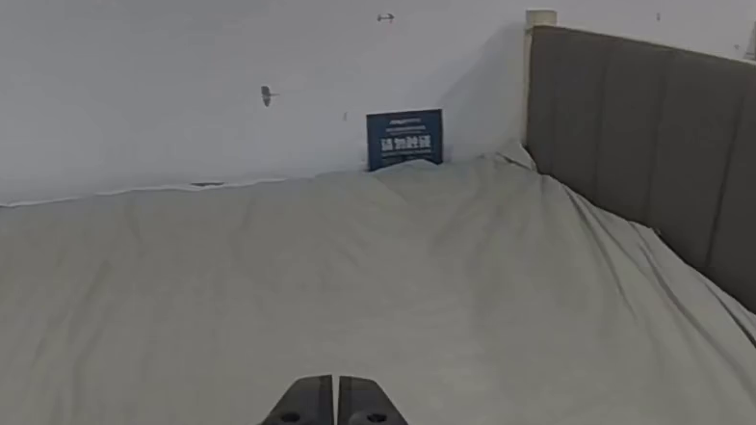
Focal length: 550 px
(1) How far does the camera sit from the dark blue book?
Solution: 49 inches
